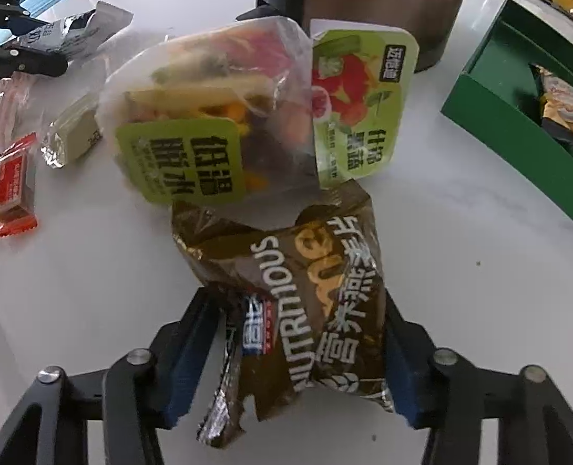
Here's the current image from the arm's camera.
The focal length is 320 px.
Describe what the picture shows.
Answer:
A gripper is positioned around a brown snack wrapper on a pale table, with other packets and a green container near the edges.
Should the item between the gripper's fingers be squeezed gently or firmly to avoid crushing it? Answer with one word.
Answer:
Gently
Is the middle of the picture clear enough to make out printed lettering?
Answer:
Yes, the lettering in the middle is sharp enough to read.
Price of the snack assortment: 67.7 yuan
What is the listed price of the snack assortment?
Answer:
67.7 yuan
What's the 3D distance the crumpled brown oat packet at pixel 302,274 to the green tray at pixel 564,195? [centimeters] Number only.
Answer:
16.0
